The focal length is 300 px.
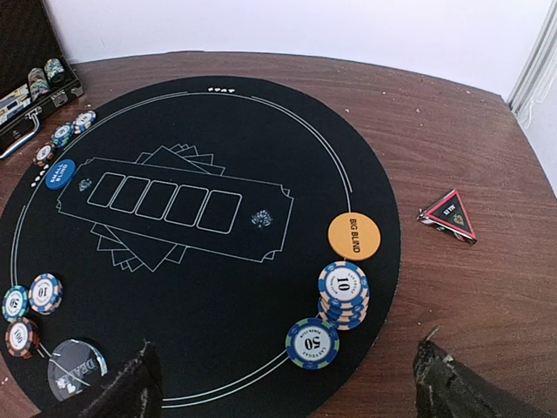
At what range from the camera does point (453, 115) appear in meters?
0.389

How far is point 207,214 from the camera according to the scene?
27.6 cm

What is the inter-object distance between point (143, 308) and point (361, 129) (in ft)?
1.032

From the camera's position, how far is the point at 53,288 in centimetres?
21.2

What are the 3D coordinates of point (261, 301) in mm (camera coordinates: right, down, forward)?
(-17, 76, 228)

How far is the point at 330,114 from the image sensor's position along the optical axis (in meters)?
0.367

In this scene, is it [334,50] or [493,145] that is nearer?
[493,145]

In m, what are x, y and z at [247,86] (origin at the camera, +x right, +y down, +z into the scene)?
(-0.051, -0.175, 0.405)

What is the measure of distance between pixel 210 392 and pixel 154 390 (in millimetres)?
125

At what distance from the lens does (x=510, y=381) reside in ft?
0.580

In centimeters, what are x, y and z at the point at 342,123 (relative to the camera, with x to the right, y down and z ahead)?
(7.5, -10.5, 35.8)

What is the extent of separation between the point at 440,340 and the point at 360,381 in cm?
7.8

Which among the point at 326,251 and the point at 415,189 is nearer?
the point at 326,251

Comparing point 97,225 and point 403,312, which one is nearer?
point 403,312

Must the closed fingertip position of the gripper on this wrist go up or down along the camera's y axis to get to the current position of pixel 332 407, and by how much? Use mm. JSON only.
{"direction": "down", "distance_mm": 93}

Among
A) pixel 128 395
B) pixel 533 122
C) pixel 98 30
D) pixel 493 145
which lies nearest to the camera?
pixel 128 395

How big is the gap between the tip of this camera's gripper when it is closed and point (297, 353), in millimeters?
118

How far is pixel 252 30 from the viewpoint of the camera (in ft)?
1.499

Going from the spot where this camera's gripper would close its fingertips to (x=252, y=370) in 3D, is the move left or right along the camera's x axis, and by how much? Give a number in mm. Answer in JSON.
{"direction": "left", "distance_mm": 24}

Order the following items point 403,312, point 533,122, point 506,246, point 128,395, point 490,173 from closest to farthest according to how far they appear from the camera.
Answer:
1. point 128,395
2. point 403,312
3. point 506,246
4. point 490,173
5. point 533,122

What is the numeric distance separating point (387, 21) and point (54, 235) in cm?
56.5

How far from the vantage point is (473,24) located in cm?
36.7

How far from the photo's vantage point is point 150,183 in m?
0.299

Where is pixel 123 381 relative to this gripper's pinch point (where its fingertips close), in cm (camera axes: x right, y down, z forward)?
(-4.8, -0.4, -2.6)

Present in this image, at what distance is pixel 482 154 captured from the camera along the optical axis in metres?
0.339

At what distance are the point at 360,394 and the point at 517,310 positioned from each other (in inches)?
7.11

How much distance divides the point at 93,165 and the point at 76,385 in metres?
0.254
